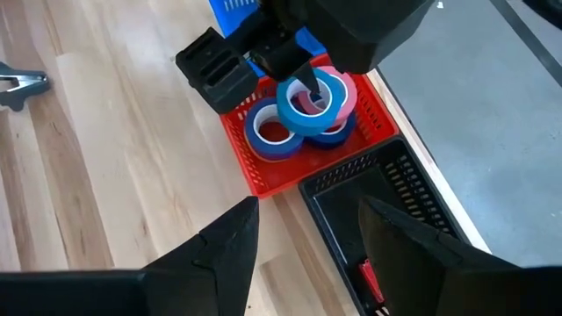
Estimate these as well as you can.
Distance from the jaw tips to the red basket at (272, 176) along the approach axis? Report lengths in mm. Approximately 194 millimeters.
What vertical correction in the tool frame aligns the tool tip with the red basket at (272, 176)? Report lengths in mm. 76 millimeters down.
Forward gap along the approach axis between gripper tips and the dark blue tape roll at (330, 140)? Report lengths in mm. Approximately 197 millimeters.
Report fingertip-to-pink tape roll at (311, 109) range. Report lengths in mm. Approximately 184 millimeters.
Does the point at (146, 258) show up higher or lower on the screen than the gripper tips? Lower.
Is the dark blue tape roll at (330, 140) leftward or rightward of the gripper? Right.
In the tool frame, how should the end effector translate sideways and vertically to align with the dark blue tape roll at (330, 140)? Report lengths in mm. 37 millimeters to the right / 34 millimeters down.
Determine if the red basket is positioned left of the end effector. Yes.
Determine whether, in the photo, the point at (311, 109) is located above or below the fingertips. Above.
